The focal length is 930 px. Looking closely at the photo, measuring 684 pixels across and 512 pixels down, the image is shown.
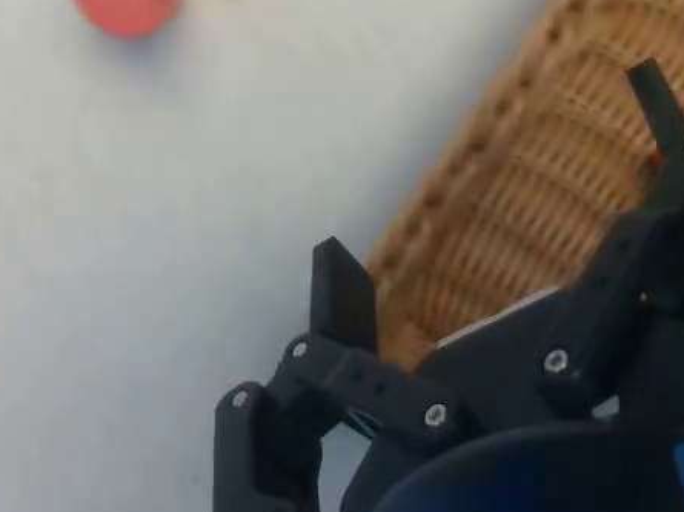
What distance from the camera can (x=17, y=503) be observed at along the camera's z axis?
0.388 m

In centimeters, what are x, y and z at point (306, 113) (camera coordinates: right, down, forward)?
(-1.3, -5.3, 34.9)

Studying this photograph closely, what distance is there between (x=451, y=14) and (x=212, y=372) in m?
0.167

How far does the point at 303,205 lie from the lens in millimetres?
360

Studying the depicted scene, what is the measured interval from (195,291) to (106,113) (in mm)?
74

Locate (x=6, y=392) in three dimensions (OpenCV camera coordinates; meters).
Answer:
(-0.131, 0.054, 0.372)

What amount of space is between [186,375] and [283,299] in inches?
2.00

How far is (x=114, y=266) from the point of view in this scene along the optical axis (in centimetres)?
36.0

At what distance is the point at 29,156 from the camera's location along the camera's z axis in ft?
1.126

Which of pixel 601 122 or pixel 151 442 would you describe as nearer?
pixel 601 122

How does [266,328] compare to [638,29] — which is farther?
[266,328]

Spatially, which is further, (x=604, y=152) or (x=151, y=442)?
(x=151, y=442)

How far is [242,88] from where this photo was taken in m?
0.344

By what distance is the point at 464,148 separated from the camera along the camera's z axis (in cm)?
30.1

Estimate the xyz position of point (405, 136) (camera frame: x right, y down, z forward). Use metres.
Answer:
(0.024, -0.045, 0.356)

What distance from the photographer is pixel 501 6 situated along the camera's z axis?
13.57 inches

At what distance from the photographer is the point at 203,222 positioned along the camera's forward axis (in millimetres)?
358

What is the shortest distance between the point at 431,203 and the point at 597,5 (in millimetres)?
82

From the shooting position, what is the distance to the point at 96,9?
322 millimetres

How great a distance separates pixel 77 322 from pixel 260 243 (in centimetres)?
7.7

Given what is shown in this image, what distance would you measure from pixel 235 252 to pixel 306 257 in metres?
0.027
